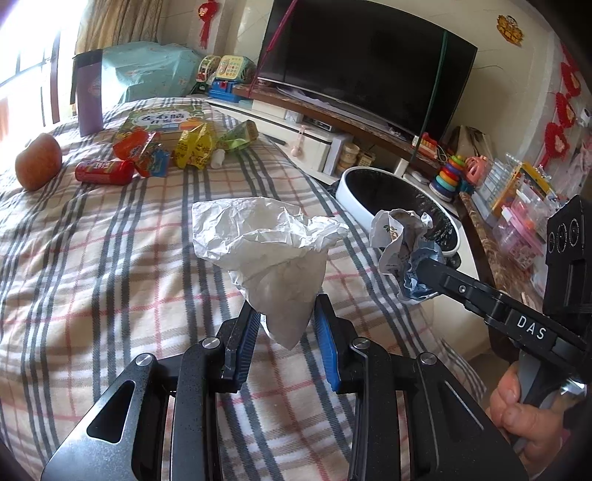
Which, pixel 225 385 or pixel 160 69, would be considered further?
pixel 160 69

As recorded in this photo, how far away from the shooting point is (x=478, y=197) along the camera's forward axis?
2.013 ft

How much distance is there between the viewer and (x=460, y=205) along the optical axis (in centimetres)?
67.2

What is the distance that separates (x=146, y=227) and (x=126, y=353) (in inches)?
4.53

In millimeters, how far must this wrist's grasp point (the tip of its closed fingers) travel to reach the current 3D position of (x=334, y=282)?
77

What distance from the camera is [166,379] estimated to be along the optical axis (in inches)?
2.45

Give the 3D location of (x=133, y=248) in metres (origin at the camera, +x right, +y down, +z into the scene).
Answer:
(-0.129, 0.004, 0.164)

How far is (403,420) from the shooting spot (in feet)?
0.362

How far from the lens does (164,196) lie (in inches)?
8.81

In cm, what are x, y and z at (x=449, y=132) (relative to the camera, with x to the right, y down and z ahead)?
(96.6, -65.3, 96.1)

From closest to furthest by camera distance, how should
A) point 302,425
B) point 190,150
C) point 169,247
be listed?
1. point 302,425
2. point 169,247
3. point 190,150

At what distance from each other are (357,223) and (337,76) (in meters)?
1.228

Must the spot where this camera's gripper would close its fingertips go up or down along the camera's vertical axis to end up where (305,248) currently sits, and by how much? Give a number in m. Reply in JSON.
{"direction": "up", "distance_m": 0.033}

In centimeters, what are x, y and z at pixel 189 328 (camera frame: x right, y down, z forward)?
(-6.3, 5.7, 13.6)

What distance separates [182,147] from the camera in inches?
10.09

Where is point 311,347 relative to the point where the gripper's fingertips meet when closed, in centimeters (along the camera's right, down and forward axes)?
(1.9, 3.9, 2.0)

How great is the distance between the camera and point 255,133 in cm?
35.7

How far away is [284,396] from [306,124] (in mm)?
1317

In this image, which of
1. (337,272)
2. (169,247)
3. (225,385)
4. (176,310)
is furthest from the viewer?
(337,272)

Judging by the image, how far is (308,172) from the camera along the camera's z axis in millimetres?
1231

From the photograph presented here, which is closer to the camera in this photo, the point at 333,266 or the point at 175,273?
the point at 175,273

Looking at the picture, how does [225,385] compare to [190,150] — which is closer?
[225,385]

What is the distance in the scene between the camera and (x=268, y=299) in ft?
0.341

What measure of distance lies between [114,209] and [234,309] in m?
0.171

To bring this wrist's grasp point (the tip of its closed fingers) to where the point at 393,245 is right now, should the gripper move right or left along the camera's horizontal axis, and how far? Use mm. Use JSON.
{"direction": "right", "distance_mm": 75}

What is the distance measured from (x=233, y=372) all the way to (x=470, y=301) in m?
0.135

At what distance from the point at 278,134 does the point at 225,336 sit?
4.211ft
